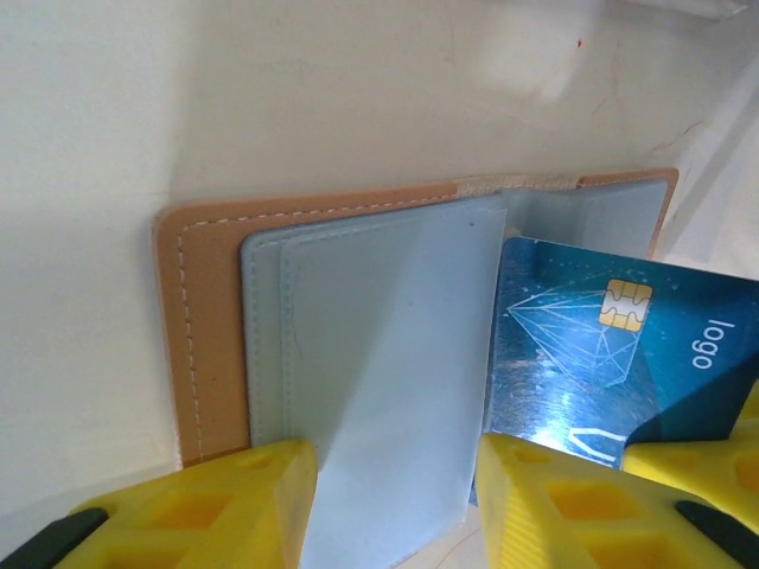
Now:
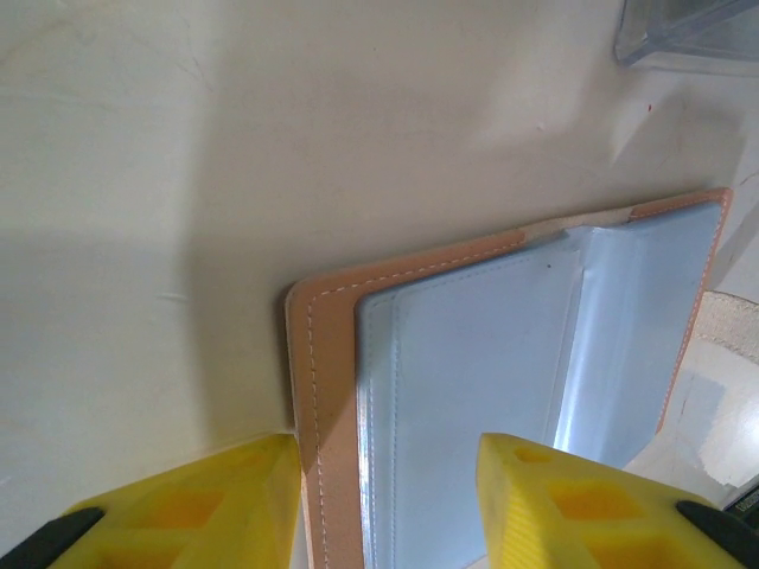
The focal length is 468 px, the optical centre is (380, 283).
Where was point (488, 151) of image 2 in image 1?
[379, 89]
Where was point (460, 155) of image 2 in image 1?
[343, 95]
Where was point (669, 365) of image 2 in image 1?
hidden
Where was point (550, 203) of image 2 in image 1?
[468, 155]
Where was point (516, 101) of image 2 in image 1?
[412, 26]
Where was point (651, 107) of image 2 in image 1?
[581, 41]
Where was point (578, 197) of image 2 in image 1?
[501, 148]
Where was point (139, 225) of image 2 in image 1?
out of view
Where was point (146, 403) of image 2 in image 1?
out of view
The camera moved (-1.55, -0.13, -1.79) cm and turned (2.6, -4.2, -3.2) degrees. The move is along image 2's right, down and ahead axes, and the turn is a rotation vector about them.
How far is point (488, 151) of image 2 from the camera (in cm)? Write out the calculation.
In image 1: (379, 89)
Lens distortion: small
Without the rotation = (379, 89) rotated by (-2.6, 4.2, 3.2) degrees = (423, 114)
Parallax in x = 423 - 488 = -65 px
Pixels from centre = 423 - 380 = 43 px
Depth = (focal length · move right - pixels from centre · move ahead) / parallax = (468 · (-1.55) - 43 · (-1.79)) / (-65) = (-725.4 - (-76.97)) / (-65) = -648.43 / (-65) = 10.0 cm
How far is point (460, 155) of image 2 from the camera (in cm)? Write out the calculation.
In image 1: (343, 95)
Lens distortion: small
Without the rotation = (343, 95) rotated by (-2.6, 4.2, 3.2) degrees = (387, 119)
Parallax in x = 387 - 460 = -73 px
Pixels from centre = 387 - 380 = 7 px
Depth = (focal length · move right - pixels from centre · move ahead) / parallax = (468 · (-1.55) - 7 · (-1.79)) / (-73) = (-725.4 - (-12.53)) / (-73) = -712.87 / (-73) = 9.8 cm
